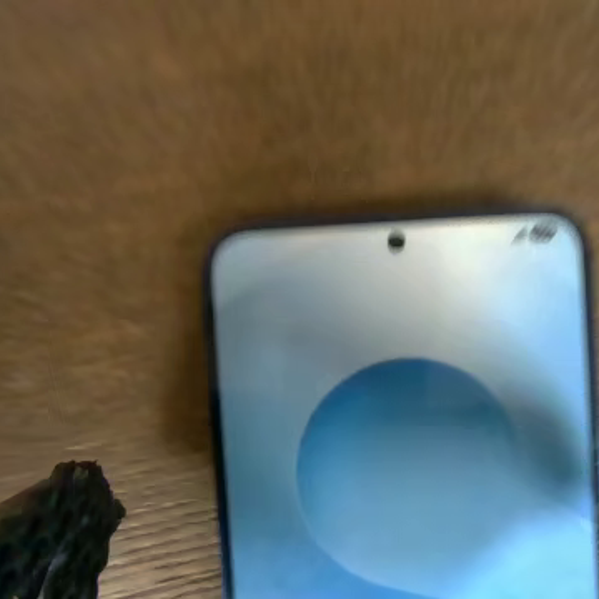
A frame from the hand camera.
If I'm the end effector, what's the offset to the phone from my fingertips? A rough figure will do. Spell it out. One centimetre right, one centimetre up, one centimetre forward.
